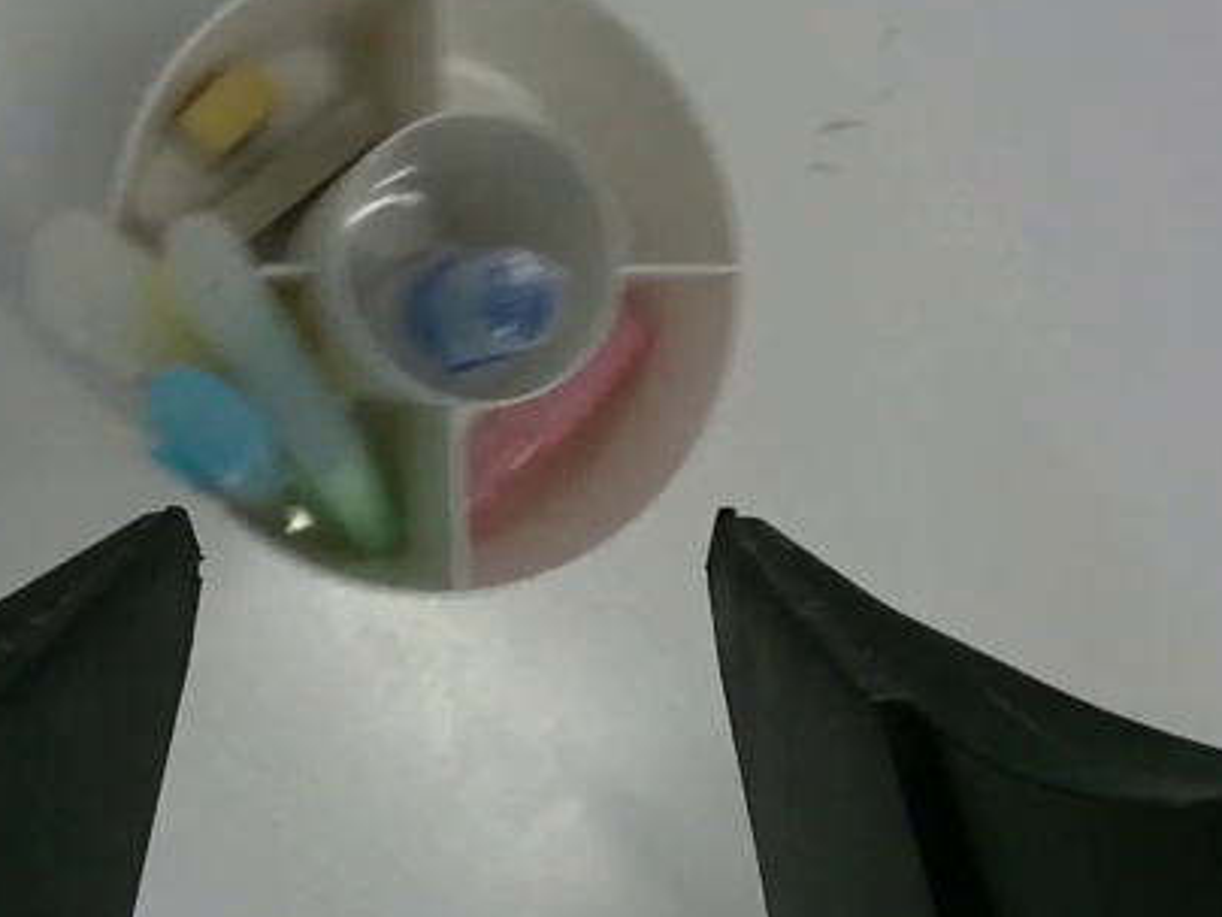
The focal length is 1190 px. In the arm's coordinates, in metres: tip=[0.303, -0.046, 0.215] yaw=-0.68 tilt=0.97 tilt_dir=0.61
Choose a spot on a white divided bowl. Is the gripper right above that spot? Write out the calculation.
White divided bowl: at (440, 31)
Spot straight below the gripper: (264, 506)
Offset right in the image ≈ 0.038 m
Offset up in the image ≈ 0.106 m
Image right, in the arm's axes = (cos(yaw), sin(yaw)) = (cos(-0.68), sin(-0.68)) = (0.778, -0.629)
Image up, in the arm's axes = (-sin(yaw), cos(yaw)) = (0.629, 0.778)
Move = offset right * image right + offset up * image up = 0.038 * (0.778, -0.629) + 0.106 * (0.629, 0.778) = (0.096, 0.059) m
New position = tip + move = (0.303, -0.046) + (0.096, 0.059) = (0.399, 0.013) m
Length of the move = sqrt(0.096^2 + 0.059^2) = 0.113 m
Lined up (within 0.02 m)? 0.113 >= 0.02, so no
